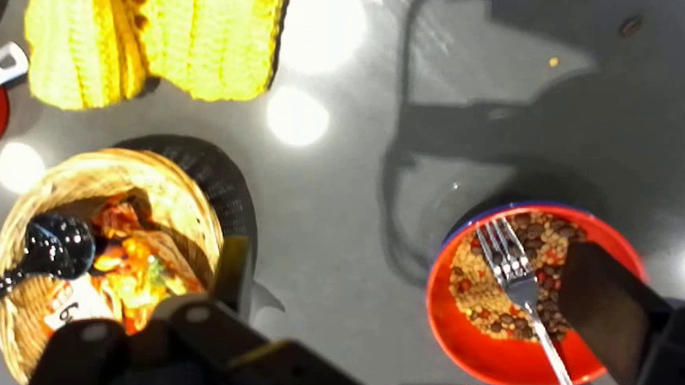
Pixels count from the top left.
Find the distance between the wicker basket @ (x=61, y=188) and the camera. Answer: About 0.407 m from the camera.
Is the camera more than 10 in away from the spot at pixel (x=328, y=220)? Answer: yes
